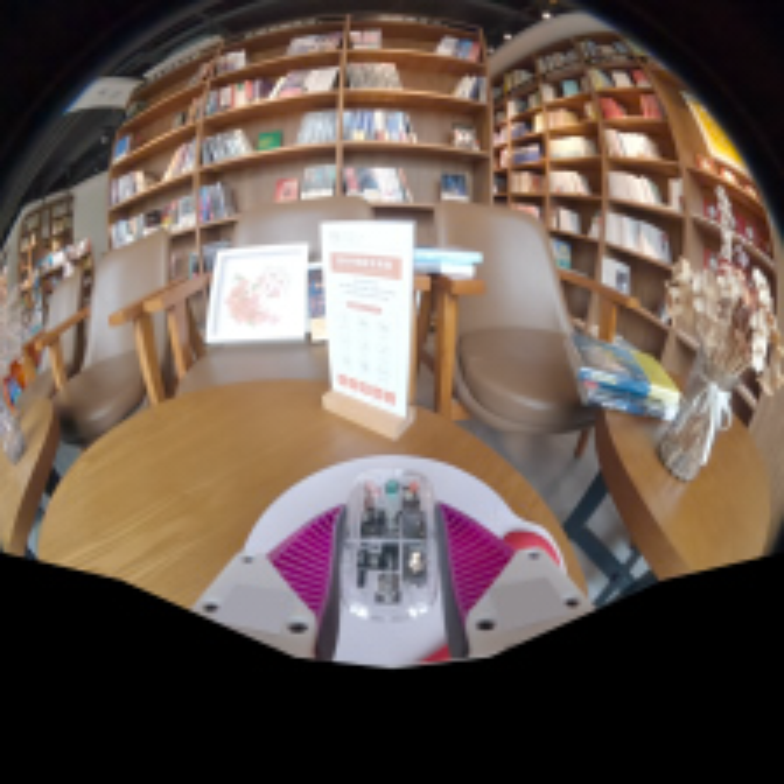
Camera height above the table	22.3 centimetres
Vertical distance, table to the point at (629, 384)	4.1 centimetres
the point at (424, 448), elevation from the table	0.0 centimetres
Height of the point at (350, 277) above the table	16.2 centimetres
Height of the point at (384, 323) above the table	12.1 centimetres
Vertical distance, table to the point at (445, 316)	1.6 centimetres
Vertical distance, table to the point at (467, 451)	0.0 centimetres
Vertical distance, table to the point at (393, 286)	15.9 centimetres
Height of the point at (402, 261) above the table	18.3 centimetres
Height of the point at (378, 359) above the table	8.0 centimetres
